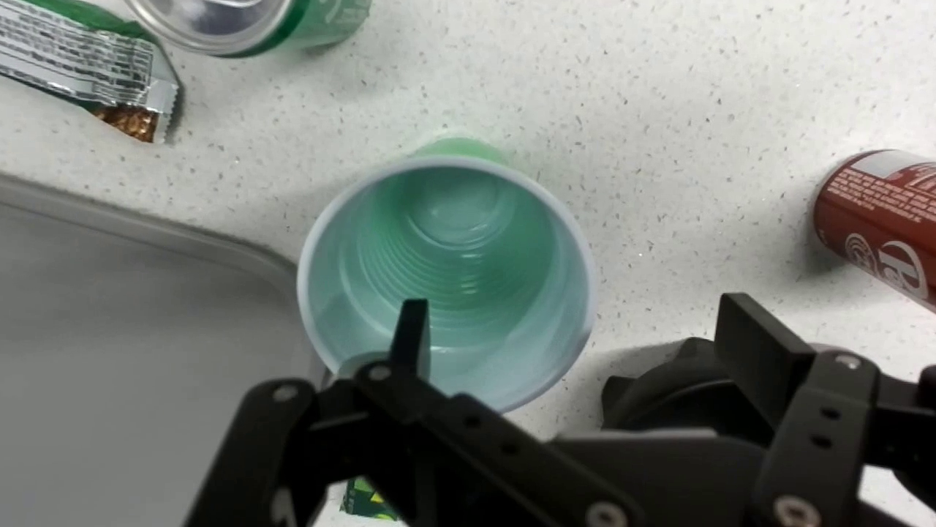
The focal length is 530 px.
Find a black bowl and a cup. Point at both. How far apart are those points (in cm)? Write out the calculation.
Black bowl: at (680, 389), depth ≈ 24.9 cm
Cup: at (469, 293), depth ≈ 24.3 cm
Gap in the image plane ≈ 10.8 cm
Depth gap = 24.9 - 24.3 = 0.6 cm
Total distance = √(gap in the image plane² + depth gap²) = √(10.8² + 0.6²) = 10.8 cm
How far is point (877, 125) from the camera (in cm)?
26.1
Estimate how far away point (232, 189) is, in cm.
27.4
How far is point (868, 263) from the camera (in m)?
0.241
